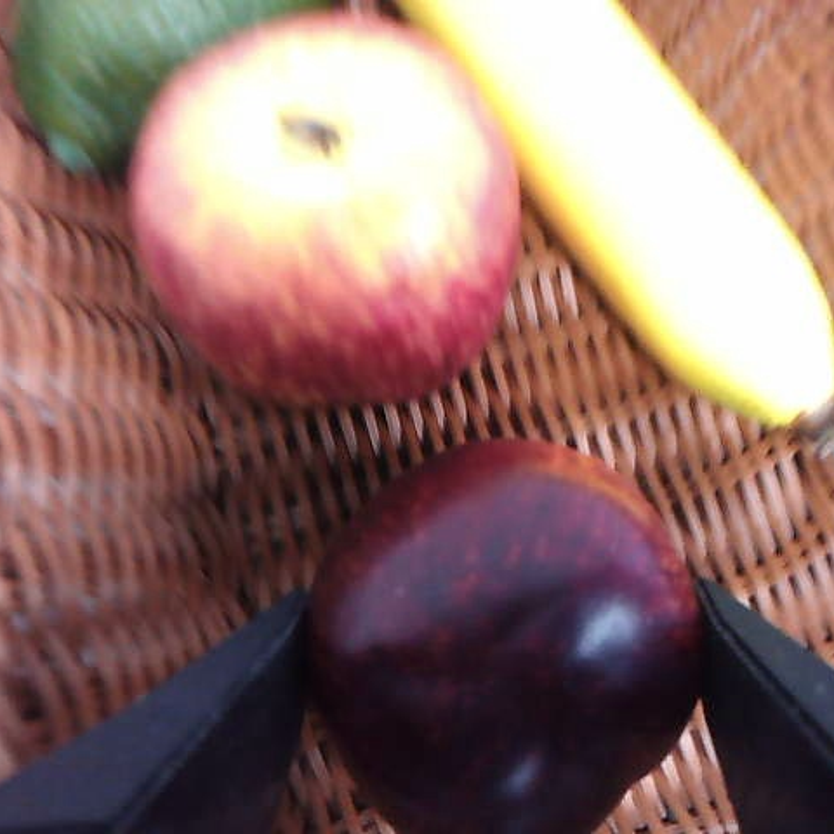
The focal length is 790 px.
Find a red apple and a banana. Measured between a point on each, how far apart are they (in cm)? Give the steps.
Red apple: pixel (325, 191), depth ≈ 12.5 cm
Banana: pixel (629, 172), depth ≈ 16.1 cm
Difference across the image ≈ 5.6 cm
Depth difference = 16.1 - 12.5 = 3.6 cm
Straight-line distance = √(difference across the image² + depth difference²) = √(5.6² + 3.6²) = 6.7 cm
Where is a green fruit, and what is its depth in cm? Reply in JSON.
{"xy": [94, 59], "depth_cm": 15.6}
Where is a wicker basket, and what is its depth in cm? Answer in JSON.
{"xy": [132, 504], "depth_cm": 15.1}
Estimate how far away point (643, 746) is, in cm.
10.2
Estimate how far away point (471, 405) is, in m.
0.184
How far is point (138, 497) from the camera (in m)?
0.153
